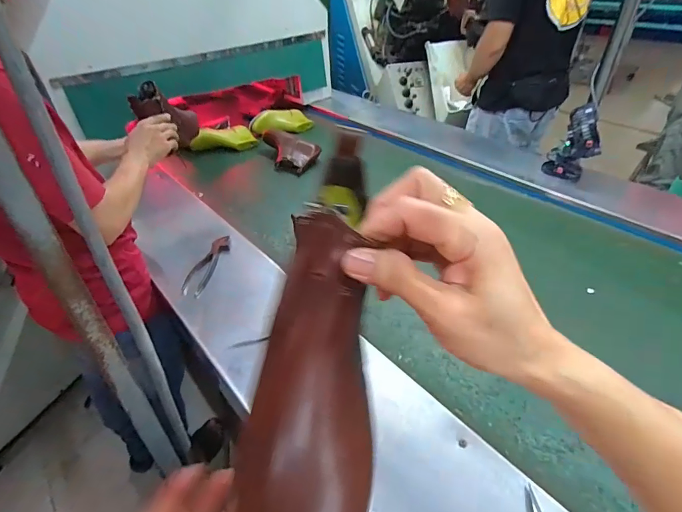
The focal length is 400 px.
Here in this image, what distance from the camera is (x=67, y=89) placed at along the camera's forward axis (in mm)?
1215

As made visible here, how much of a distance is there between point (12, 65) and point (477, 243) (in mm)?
381

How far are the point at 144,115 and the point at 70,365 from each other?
3.554ft

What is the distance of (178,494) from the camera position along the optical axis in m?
0.289

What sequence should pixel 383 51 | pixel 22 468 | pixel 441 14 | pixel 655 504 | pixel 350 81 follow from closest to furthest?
pixel 655 504
pixel 22 468
pixel 441 14
pixel 383 51
pixel 350 81

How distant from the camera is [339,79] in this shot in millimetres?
2547

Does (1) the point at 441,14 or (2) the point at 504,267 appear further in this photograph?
(1) the point at 441,14

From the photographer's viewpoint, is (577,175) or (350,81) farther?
(350,81)

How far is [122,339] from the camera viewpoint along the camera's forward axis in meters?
0.495

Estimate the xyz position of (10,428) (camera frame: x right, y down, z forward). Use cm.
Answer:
(-111.7, 58.3, 133.9)

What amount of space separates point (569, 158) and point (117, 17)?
4.809 ft

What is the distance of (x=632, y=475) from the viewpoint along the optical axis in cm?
23.7

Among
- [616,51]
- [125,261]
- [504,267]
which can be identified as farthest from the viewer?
[616,51]

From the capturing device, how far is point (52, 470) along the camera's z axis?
53.43 inches

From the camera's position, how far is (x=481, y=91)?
1624 millimetres

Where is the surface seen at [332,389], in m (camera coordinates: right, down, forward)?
(-0.005, 0.084, 0.250)

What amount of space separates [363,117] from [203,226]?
1.155m

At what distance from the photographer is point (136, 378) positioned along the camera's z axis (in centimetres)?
53.3

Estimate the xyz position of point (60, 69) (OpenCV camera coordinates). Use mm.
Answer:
(-840, -557, 1186)

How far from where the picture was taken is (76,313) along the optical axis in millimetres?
429

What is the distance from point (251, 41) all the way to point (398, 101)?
772 millimetres

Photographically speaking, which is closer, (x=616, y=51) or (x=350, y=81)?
(x=616, y=51)

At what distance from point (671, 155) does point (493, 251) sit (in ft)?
6.715
